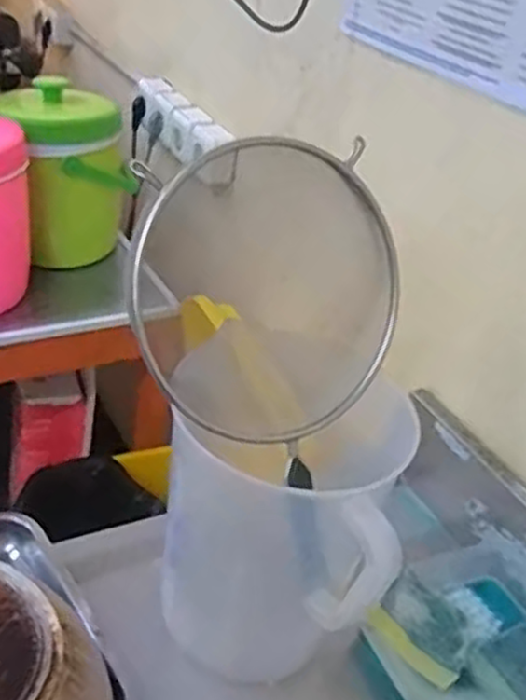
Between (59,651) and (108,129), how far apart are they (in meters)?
0.862

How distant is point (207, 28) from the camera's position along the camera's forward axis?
51.03 inches

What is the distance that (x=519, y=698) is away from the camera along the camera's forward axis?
0.689 metres

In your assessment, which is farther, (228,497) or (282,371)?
(282,371)

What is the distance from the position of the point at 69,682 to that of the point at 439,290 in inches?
21.67

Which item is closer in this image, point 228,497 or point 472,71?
point 228,497

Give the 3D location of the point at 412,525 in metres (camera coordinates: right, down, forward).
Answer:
(0.173, 0.206, 0.901)

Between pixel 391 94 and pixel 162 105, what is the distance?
0.556 metres

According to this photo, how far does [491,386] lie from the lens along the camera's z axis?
825 millimetres

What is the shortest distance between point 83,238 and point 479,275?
67.3cm

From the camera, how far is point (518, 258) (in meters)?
0.755

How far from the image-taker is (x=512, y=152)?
73.1 centimetres

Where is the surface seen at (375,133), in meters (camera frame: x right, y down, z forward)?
(0.124, -0.243, 0.861)

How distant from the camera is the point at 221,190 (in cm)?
121.2

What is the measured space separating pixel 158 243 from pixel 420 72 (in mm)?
571

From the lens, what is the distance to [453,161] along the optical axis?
782mm

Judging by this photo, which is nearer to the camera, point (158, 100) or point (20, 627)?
point (20, 627)

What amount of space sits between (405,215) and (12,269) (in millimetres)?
577

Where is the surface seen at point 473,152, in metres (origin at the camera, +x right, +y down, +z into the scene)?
(0.204, -0.194, 0.762)

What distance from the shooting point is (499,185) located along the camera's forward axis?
2.450 feet

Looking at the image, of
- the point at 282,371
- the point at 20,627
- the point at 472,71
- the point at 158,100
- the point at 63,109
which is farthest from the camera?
the point at 158,100

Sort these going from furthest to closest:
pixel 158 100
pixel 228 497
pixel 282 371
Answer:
pixel 158 100
pixel 282 371
pixel 228 497

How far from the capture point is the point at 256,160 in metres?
1.184
